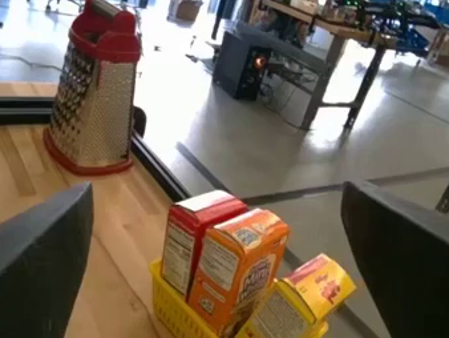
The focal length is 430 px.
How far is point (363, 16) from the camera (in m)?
3.364
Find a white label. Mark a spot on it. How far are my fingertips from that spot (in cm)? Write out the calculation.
Where the fingertips would meet: pixel (229, 202), depth ≈ 10.9 cm
White label: pixel (179, 238), depth ≈ 40.7 cm
Forward = object depth - fingertip depth = 40.7 - 10.9 = 29.8 cm
Right of the fingertips ≈ -1.7 cm
Down from the fingertips ≈ 8.5 cm
Straight-line distance = √(forward² + right² + down²) = √(29.8² + (-1.7)² + 8.5²) = 31.0 cm
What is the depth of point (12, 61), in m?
3.083
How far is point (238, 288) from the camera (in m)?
0.366
